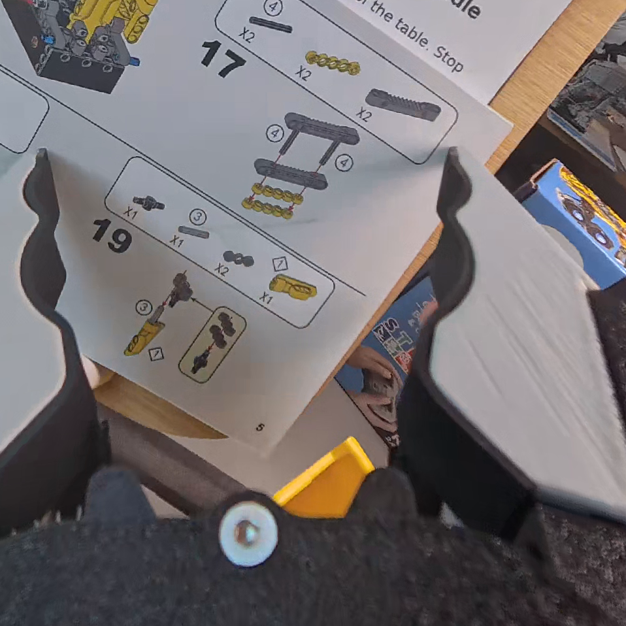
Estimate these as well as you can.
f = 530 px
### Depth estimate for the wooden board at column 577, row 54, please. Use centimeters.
13.6

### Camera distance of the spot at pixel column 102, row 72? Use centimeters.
12.3

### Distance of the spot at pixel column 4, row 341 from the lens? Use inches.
2.9

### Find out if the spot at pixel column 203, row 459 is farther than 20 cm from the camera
yes

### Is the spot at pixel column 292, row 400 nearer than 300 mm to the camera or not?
yes

